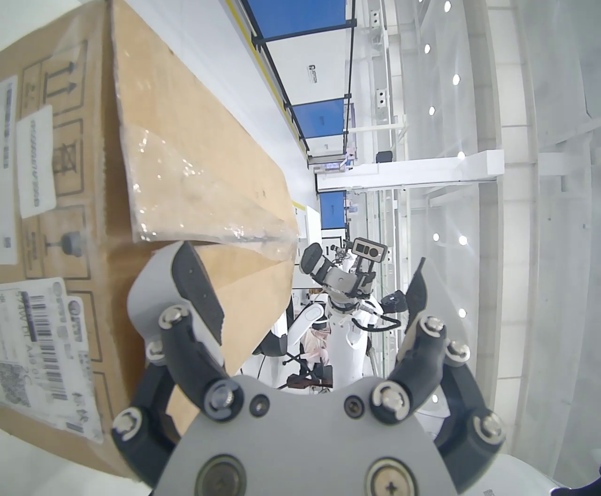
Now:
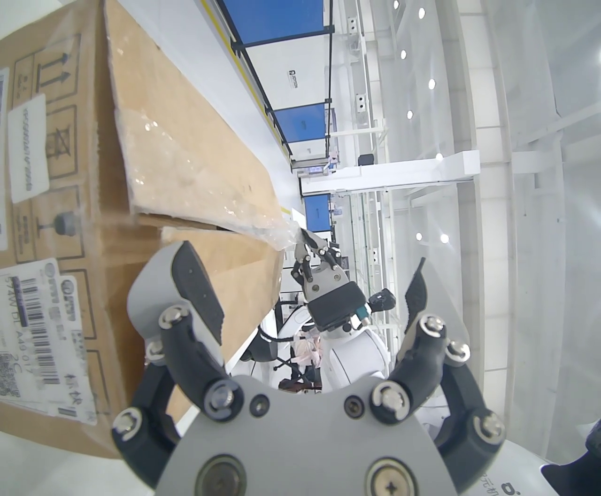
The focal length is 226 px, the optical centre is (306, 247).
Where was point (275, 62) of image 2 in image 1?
[295, 57]
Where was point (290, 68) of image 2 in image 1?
[310, 63]
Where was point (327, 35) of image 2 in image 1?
[348, 29]
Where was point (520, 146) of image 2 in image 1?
[548, 147]
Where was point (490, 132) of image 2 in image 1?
[516, 131]
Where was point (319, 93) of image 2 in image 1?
[339, 88]
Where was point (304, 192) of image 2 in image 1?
[320, 189]
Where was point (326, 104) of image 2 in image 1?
[345, 100]
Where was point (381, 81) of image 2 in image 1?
[402, 76]
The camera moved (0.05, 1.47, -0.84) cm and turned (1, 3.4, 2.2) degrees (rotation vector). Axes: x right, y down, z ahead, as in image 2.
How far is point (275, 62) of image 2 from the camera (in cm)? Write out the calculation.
Same point in image 1: (295, 57)
Lens distortion: too large to triangulate
Depth by eye ≈ 267.1 cm
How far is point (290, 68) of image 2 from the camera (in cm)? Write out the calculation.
Same point in image 1: (310, 63)
Lens distortion: too large to triangulate
Depth by eye ≈ 278.0 cm
